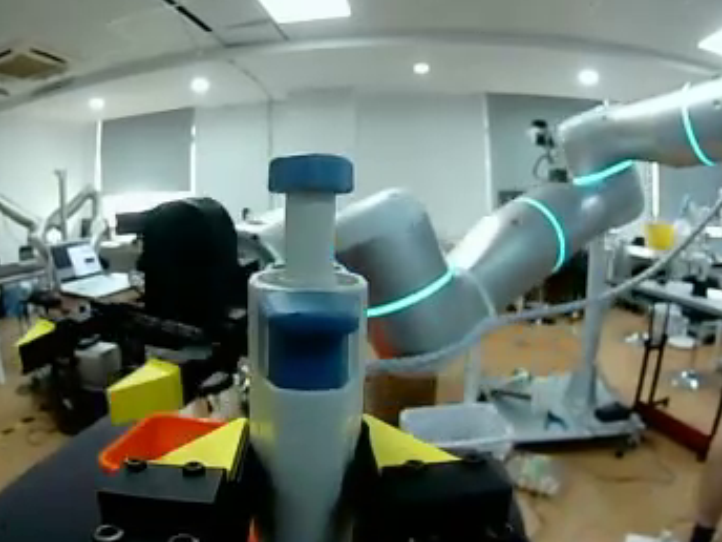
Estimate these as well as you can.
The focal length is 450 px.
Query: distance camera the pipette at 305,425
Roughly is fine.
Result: approximately 11 centimetres
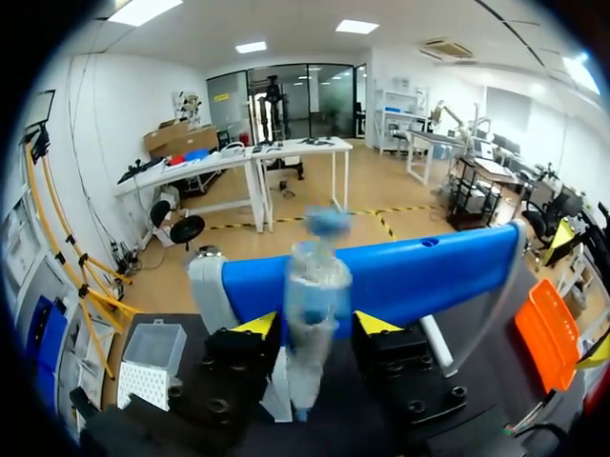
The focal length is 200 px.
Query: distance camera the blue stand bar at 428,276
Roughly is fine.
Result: approximately 12 centimetres
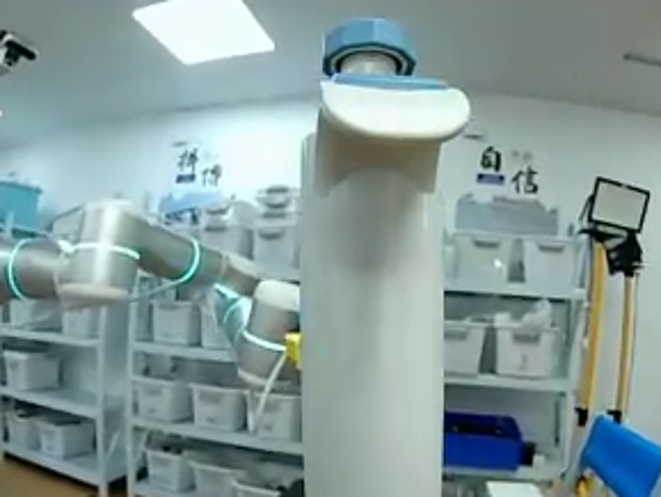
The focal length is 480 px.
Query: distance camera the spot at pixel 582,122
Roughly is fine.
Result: approximately 264 centimetres
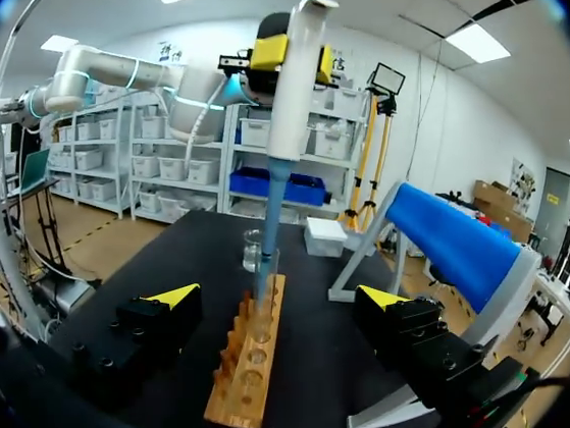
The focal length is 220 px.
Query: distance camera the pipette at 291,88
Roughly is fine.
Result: approximately 13 centimetres
